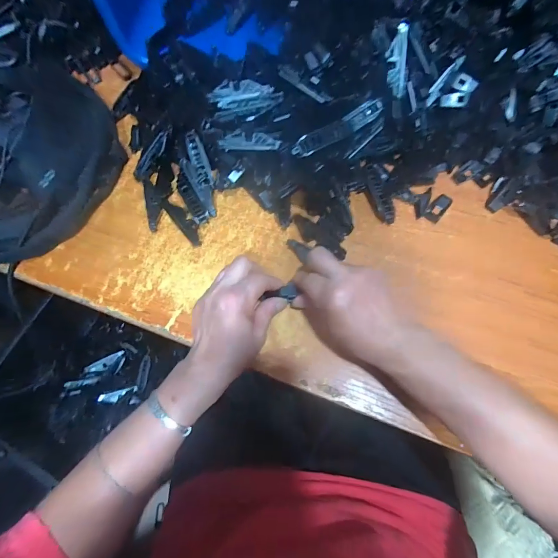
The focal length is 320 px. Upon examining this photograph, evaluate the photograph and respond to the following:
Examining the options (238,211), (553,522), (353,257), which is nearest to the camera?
(553,522)

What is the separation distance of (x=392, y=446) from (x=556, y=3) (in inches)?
23.34

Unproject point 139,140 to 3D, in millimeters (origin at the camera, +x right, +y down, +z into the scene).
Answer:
(-199, -198, 464)

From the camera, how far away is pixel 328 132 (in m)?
0.368

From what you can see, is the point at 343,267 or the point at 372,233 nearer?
the point at 343,267

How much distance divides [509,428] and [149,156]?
1.578 feet

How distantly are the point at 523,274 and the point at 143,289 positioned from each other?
44.9 centimetres

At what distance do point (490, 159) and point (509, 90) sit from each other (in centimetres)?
8.0

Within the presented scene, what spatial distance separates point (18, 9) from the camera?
1.577 ft

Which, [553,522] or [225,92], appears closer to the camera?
[553,522]

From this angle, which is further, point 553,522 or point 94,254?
point 94,254

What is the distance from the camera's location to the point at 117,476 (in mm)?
276

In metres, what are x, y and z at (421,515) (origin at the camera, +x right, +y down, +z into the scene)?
(0.159, 0.264, 0.363)

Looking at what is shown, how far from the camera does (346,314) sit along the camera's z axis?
0.291 m

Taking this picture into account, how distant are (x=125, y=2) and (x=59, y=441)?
0.802 metres

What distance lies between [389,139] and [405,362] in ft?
0.862

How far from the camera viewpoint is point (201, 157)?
42.5cm

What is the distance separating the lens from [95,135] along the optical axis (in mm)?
434

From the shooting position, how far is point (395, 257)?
0.386 m

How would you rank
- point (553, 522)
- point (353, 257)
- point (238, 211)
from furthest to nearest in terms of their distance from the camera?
point (238, 211), point (353, 257), point (553, 522)

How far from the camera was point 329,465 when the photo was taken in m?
0.473

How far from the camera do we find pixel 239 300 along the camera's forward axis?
0.310m

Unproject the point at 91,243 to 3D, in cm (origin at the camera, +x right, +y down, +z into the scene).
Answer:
(-24.2, -4.6, 41.9)
